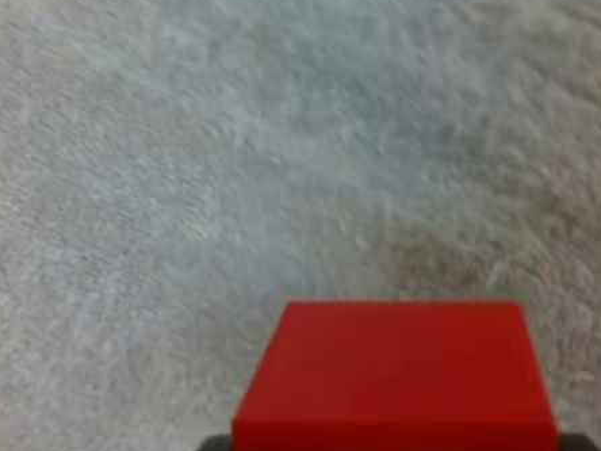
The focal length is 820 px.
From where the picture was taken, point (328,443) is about 9.3 centimeters away.
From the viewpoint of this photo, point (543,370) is 20.5 centimeters away.
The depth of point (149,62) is 20.6 centimeters.
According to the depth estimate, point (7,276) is 22.1 centimeters from the camera.
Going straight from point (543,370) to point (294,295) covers 6.6 centimeters.
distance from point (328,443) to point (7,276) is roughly 15.2 centimeters
